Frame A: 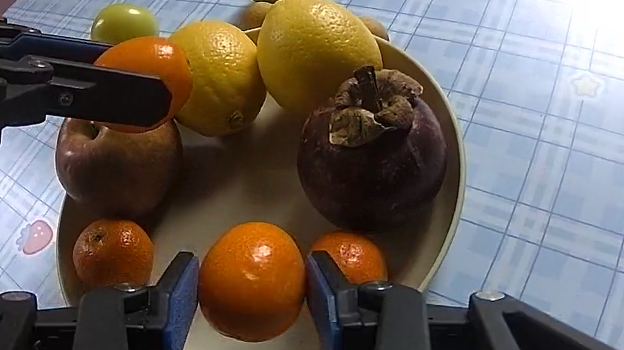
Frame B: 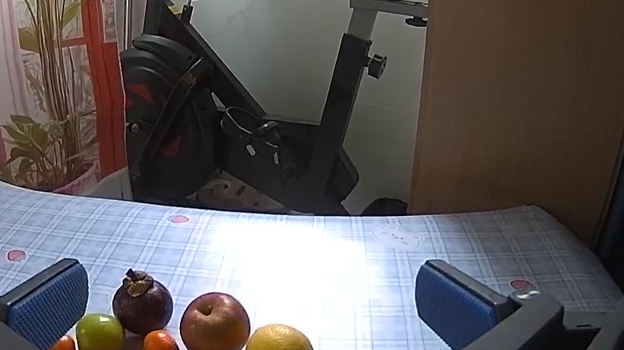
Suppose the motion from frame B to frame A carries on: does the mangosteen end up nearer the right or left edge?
Right.
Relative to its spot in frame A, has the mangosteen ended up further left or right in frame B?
Left.
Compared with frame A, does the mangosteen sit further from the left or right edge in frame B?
Right.
